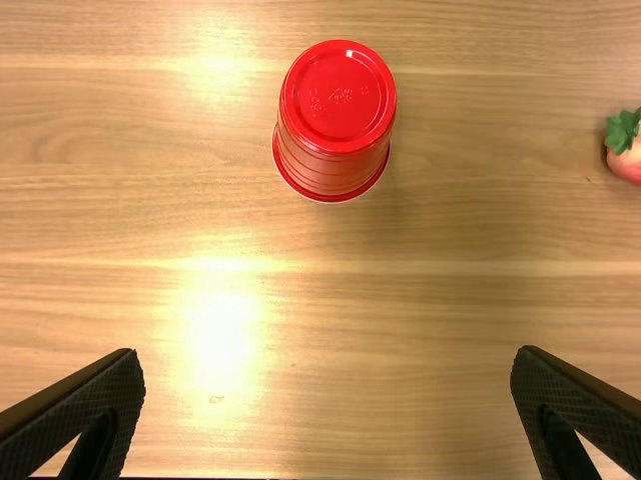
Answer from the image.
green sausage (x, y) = Green sausage not visible.
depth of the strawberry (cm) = 29.5
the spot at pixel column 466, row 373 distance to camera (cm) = 32.8
